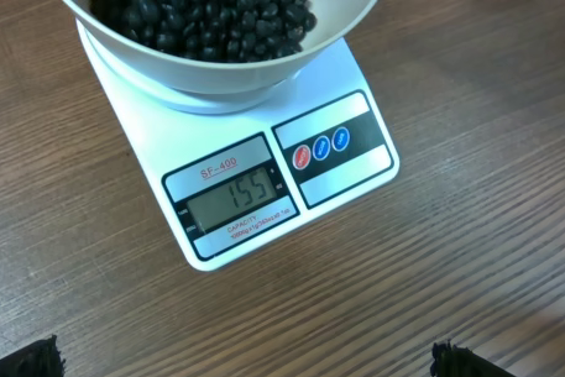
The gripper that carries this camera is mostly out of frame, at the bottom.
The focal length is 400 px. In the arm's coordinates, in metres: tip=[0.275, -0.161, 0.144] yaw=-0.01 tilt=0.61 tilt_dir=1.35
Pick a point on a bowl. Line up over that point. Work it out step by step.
Bowl: at (204, 78)
Going straight down, the gripper lands at: (218, 311)
Offset right in the image ≈ -0.013 m
Offset up in the image ≈ 0.105 m
Image right, in the arm's axes = (cos(yaw), sin(yaw)) = (cos(-0.01), sin(-0.01)) = (1.000, -0.010)
Image up, in the arm's axes = (-sin(yaw), cos(yaw)) = (0.010, 1.000)
Move = offset right × image right + offset up × image up = -0.013 × (1.000, -0.010) + 0.105 × (0.010, 1.000) = (-0.012, 0.105) m
Goal = tip + move = (0.275, -0.161) + (-0.012, 0.105) = (0.263, -0.056) m
Length of the move = √((-0.012)² + 0.105²) = 0.106 m
Lined up to begin with (within 0.02 m)? 0.106 ≥ 0.02, so no
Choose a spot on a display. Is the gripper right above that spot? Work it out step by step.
Display: at (246, 192)
Going straight down, the gripper lands at: (218, 311)
Offset right in the image ≈ 0.014 m
Offset up in the image ≈ 0.072 m
Image right, in the arm's axes = (cos(yaw), sin(yaw)) = (cos(-0.01), sin(-0.01)) = (1.000, -0.010)
Image up, in the arm's axes = (-sin(yaw), cos(yaw)) = (0.010, 1.000)
Move = offset right × image right + offset up × image up = 0.014 × (1.000, -0.010) + 0.072 × (0.010, 1.000) = (0.015, 0.072) m
Goal = tip + move = (0.275, -0.161) + (0.015, 0.072) = (0.290, -0.089) m
Length of the move = √(0.015² + 0.072²) = 0.074 m
Lined up (within 0.02 m)? 0.074 ≥ 0.02, so no
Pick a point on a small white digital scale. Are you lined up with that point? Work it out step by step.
Small white digital scale: at (257, 167)
Going straight down, the gripper lands at: (218, 311)
Offset right in the image ≈ 0.020 m
Offset up in the image ≈ 0.087 m
Image right, in the arm's axes = (cos(yaw), sin(yaw)) = (cos(-0.01), sin(-0.01)) = (1.000, -0.010)
Image up, in the arm's axes = (-sin(yaw), cos(yaw)) = (0.010, 1.000)
Move = offset right × image right + offset up × image up = 0.020 × (1.000, -0.010) + 0.087 × (0.010, 1.000) = (0.021, 0.087) m
Goal = tip + move = (0.275, -0.161) + (0.021, 0.087) = (0.296, -0.074) m
Length of the move = √(0.021² + 0.087²) = 0.089 m
Lined up (within 0.02 m)? 0.089 ≥ 0.02, so no
